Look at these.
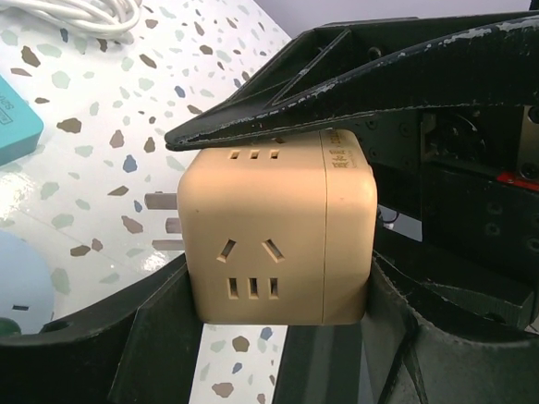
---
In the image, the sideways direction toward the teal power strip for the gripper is left.
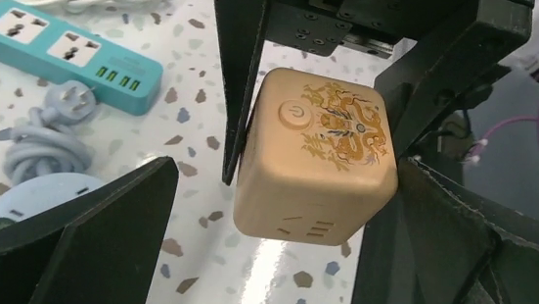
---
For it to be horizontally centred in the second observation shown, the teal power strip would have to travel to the right.
